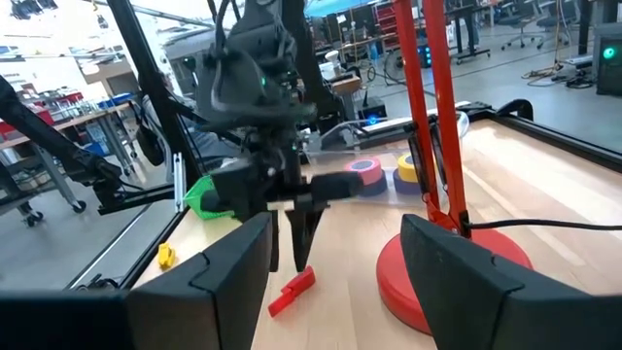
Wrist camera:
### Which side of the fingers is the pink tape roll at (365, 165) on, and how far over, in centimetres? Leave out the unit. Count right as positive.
7.6

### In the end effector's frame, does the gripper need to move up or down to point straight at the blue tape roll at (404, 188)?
down

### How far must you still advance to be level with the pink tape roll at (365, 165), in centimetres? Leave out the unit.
36.6

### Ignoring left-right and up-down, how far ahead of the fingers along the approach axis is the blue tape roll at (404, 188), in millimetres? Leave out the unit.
339

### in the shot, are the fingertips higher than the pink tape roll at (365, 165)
No

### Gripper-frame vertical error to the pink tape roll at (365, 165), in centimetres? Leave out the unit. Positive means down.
10.4

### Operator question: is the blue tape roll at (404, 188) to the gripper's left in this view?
No

